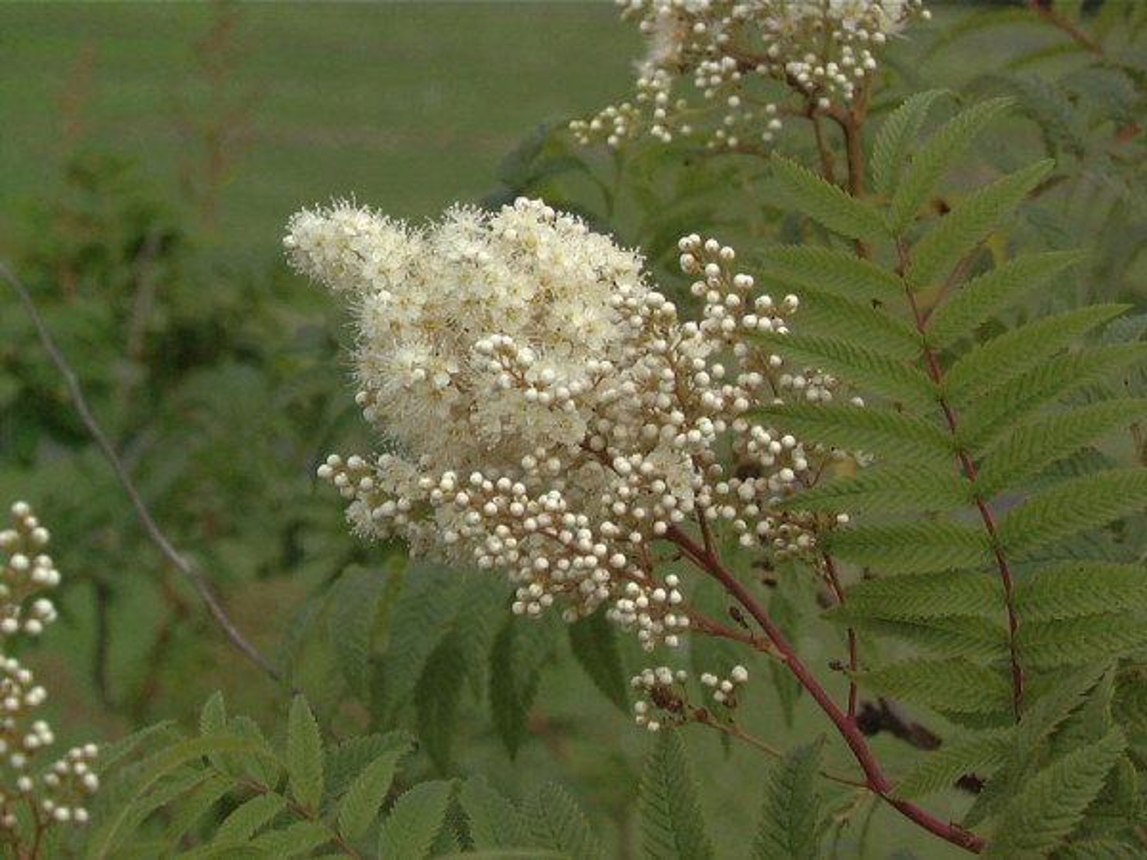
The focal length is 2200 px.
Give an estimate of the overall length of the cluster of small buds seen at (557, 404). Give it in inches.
7.1 inches
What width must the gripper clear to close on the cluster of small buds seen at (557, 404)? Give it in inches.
4.1 inches
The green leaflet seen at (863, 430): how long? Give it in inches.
2.3 inches
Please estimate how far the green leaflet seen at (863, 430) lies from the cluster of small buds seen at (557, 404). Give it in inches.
3.5 inches
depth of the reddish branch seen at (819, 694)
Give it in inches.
24.8 inches
